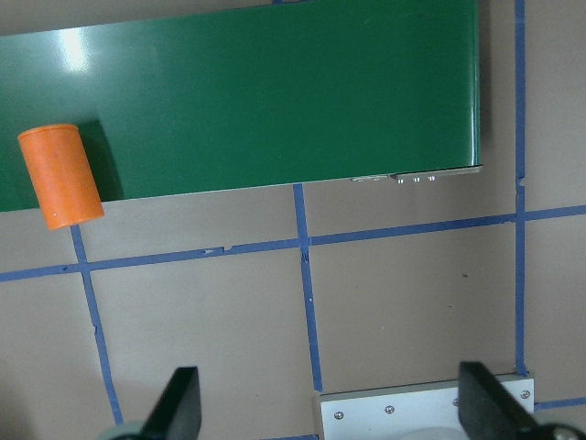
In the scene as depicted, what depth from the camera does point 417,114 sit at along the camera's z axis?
0.37m

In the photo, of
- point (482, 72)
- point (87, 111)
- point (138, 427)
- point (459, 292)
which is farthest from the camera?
point (138, 427)

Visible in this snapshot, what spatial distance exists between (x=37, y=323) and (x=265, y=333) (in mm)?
262

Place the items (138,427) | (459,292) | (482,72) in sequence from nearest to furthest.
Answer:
(482,72), (459,292), (138,427)

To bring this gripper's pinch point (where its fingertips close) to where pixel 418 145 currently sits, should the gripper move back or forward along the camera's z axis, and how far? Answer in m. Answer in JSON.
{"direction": "forward", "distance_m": 0.215}

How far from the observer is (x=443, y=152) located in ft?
1.23

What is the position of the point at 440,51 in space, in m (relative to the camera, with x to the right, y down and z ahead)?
(0.124, -0.143, 0.361)

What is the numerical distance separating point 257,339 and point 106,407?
20.4cm

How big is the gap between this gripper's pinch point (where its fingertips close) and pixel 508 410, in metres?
0.07

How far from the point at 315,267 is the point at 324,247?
0.083 feet

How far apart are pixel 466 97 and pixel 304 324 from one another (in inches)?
11.44

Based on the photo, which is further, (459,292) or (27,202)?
(459,292)

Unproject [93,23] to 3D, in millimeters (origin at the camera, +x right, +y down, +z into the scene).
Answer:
(-199, -194, 419)

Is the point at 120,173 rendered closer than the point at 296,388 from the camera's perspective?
Yes

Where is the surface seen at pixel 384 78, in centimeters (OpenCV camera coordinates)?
(7.6, -12.1, 36.5)

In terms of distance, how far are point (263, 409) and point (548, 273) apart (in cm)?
36.5

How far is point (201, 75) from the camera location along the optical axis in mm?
365

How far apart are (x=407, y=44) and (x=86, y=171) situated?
0.29 meters

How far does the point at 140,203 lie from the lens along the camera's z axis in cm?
45.6

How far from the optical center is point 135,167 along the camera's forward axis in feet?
1.25

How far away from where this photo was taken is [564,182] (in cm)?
45.4

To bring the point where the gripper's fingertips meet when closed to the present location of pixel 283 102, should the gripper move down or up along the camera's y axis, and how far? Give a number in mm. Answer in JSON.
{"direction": "up", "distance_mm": 160}

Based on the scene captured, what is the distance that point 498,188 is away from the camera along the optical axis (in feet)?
1.49

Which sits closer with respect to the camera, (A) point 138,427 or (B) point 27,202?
(B) point 27,202

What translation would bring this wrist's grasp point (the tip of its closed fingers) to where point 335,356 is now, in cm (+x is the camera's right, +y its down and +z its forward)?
(3.6, 10.1, 33.7)

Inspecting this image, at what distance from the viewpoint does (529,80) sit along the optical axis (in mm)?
431

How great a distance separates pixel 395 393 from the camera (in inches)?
19.66
